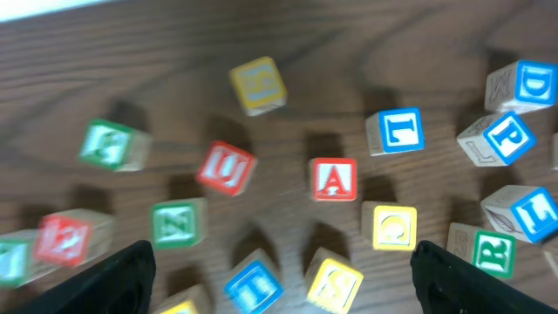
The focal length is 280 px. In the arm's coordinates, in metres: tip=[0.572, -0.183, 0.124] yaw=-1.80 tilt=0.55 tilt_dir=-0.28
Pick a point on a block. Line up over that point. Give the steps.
Block: at (334, 179)
Spot straight below the gripper: (273, 215)
Gap right in the image: about 0.042 m
Gap up in the image: about 0.028 m
Image right, in the arm's axes = (cos(yaw), sin(yaw)) = (cos(-1.80), sin(-1.80)) = (-0.227, -0.974)
Image up, in the arm's axes = (-sin(yaw), cos(yaw)) = (0.974, -0.227)
Move = gap right * image right + gap up * image up = 0.042 * (-0.227, -0.974) + 0.028 * (0.974, -0.227) = (0.018, -0.047) m
Target = tip + move = (0.572, -0.183) + (0.018, -0.047) = (0.590, -0.230) m
Length of the move = sqrt(0.018^2 + (-0.047)^2) = 0.050 m
Lined up before moving (within 0.02 m)? 0.050 >= 0.02, so no
